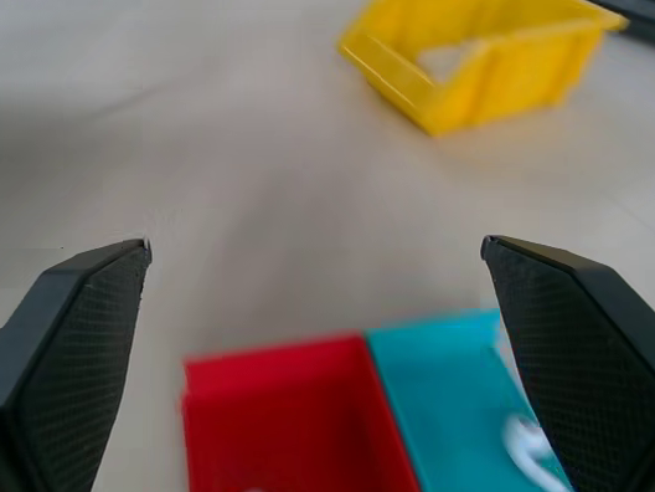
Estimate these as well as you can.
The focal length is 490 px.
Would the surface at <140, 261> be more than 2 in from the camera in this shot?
yes
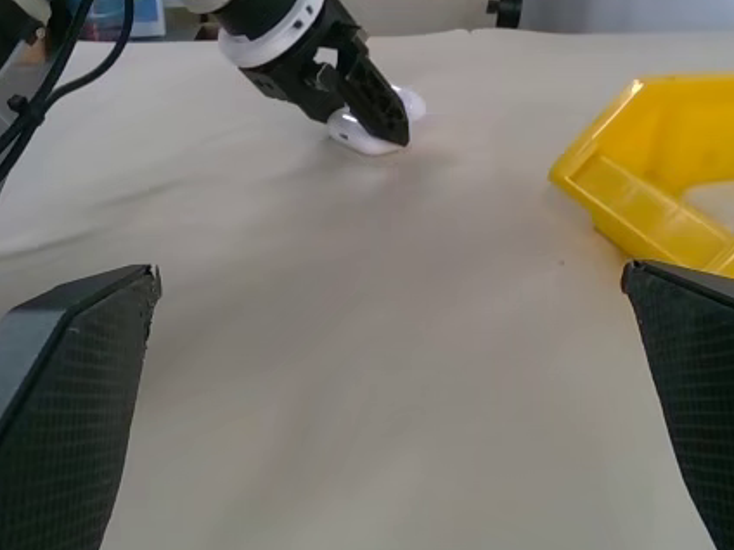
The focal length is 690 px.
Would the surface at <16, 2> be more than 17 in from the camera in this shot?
no
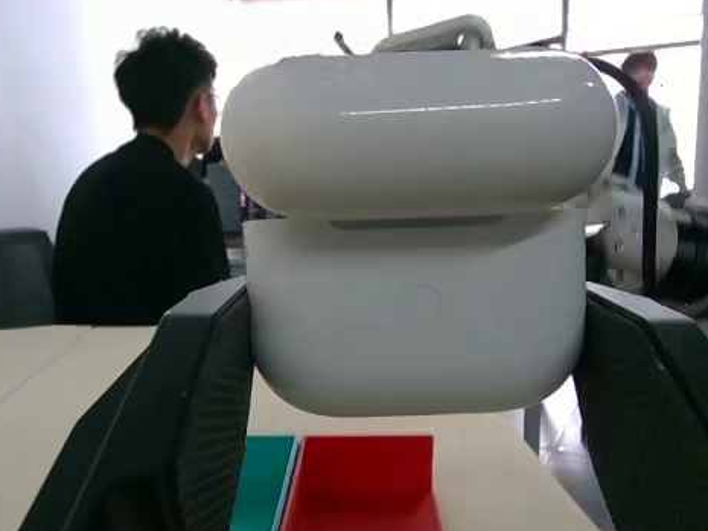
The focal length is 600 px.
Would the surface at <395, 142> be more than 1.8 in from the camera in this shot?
yes
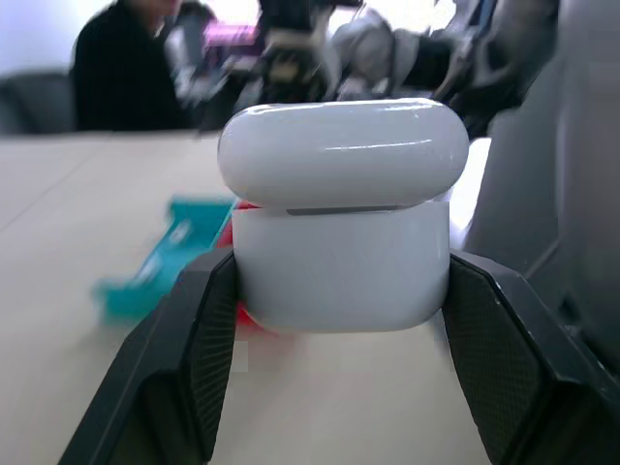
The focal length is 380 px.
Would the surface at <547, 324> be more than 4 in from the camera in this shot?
no
